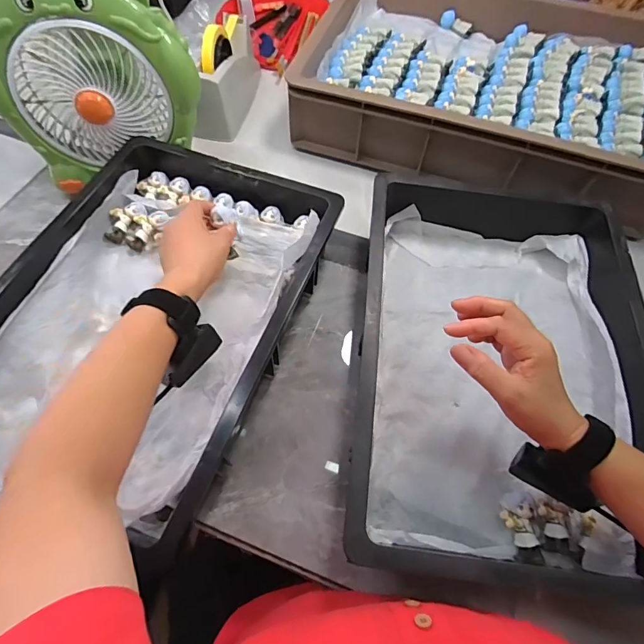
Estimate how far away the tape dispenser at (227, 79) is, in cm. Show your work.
Edges: (237, 15), (210, 140)
Real size ~ 21.3 cm
Size in the image = sqrt((237 - 210)**2 + (140 - 15)**2) = 128 px
Focal length ~ 410 px
Distance from the camera = focal length * real size / size in the image = 410 * 21.3 / 128 = 68.2 cm
